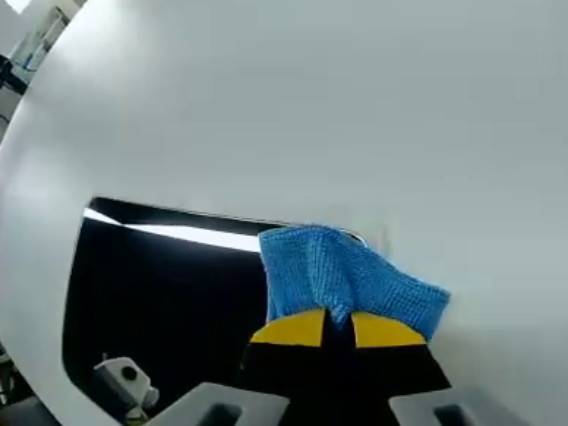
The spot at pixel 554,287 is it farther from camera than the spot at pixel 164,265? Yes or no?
No
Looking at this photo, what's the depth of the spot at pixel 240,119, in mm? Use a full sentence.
The camera is separated from the spot at pixel 240,119 by 194mm.
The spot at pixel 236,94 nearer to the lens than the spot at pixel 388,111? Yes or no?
No
